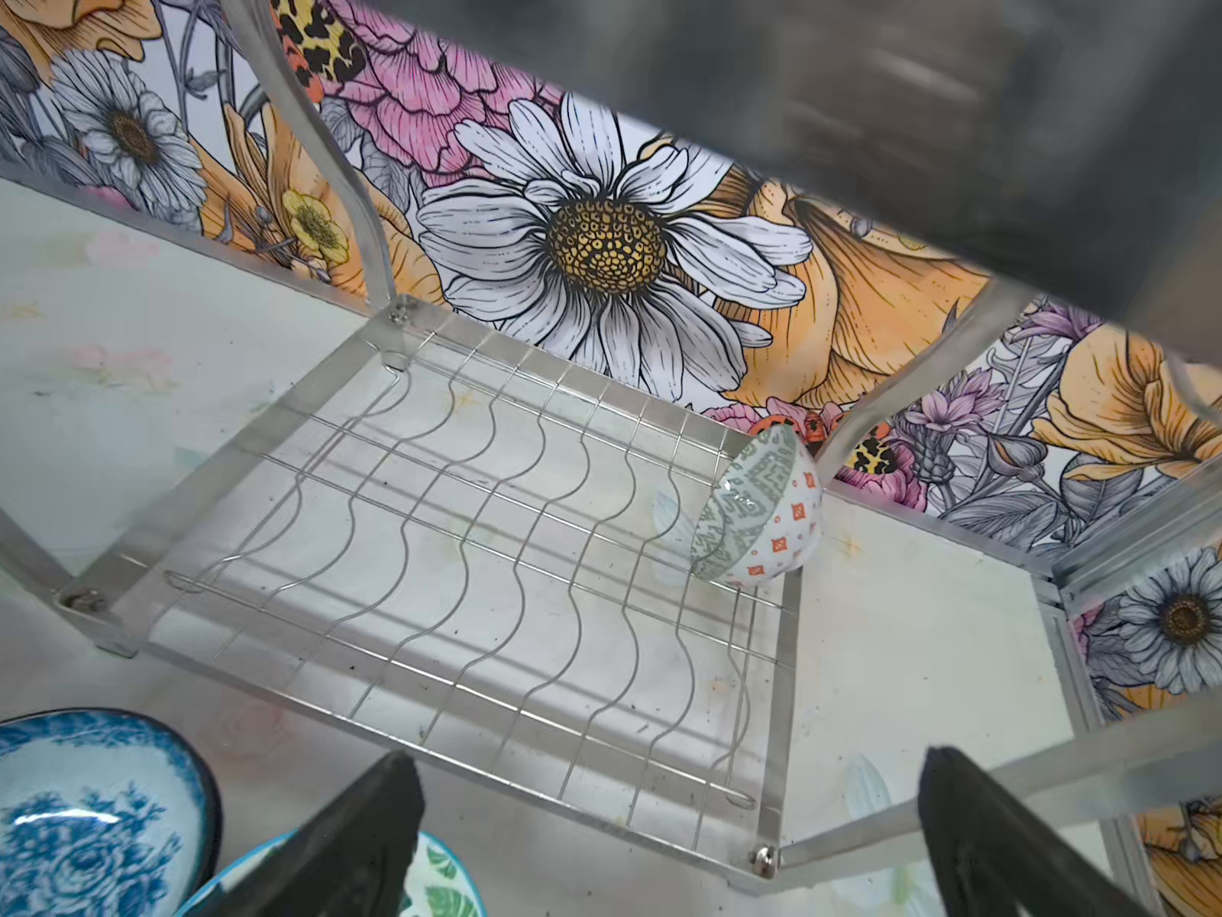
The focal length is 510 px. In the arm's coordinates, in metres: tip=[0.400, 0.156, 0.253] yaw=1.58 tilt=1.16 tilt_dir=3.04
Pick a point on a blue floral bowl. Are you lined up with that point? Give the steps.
Blue floral bowl: at (86, 804)
Spot straight below the gripper: (552, 883)
Offset right in the picture ~ -0.209 m
Offset up in the picture ~ 0.024 m
Picture right, in the arm's axes = (cos(yaw), sin(yaw)) = (cos(1.58), sin(1.58)) = (-0.009, 1.000)
Picture up, in the arm's axes = (-sin(yaw), cos(yaw)) = (-1.000, -0.009)
Move = offset right * picture right + offset up * picture up = -0.209 * (-0.009, 1.000) + 0.024 * (-1.000, -0.009) = (-0.022, -0.209) m
Target = tip + move = (0.400, 0.156) + (-0.022, -0.209) = (0.378, -0.053) m
Length of the move = sqrt((-0.022)**2 + (-0.209)**2) = 0.210 m
Lined up (within 0.02 m)? 0.210 >= 0.02, so no
